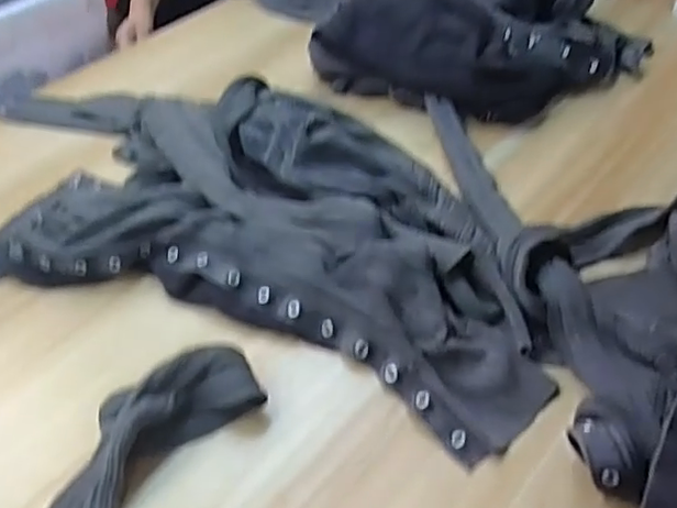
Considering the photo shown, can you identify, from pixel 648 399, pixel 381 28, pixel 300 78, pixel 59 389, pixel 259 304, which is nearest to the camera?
pixel 648 399

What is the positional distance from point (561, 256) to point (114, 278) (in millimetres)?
408

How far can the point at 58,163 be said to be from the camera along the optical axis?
76.3 centimetres

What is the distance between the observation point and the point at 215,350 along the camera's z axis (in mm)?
521

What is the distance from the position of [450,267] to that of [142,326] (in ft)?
0.911

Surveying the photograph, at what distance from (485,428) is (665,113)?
1.612ft

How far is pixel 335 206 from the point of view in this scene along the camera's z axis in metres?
0.641

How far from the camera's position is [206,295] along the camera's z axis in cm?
60.1

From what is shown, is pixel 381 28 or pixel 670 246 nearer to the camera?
pixel 670 246

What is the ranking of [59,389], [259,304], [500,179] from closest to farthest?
[59,389]
[259,304]
[500,179]

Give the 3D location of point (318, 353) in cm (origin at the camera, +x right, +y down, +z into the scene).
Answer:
(-1.9, 8.3, 56.5)

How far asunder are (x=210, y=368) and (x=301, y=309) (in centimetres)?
10.2

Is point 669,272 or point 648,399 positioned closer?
point 648,399

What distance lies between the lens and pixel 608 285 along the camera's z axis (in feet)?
1.869

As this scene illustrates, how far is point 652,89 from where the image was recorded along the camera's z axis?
0.833 meters

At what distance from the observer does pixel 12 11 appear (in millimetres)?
1391

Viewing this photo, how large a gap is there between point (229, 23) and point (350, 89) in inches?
12.03

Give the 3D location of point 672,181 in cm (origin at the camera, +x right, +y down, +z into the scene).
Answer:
(34.0, -7.6, 72.4)

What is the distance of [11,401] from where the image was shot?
20.90 inches

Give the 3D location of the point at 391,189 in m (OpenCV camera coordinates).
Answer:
(0.051, -0.064, 0.662)

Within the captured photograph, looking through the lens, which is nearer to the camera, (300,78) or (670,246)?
(670,246)

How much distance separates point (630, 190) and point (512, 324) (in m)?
0.256

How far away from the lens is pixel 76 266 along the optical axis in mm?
612
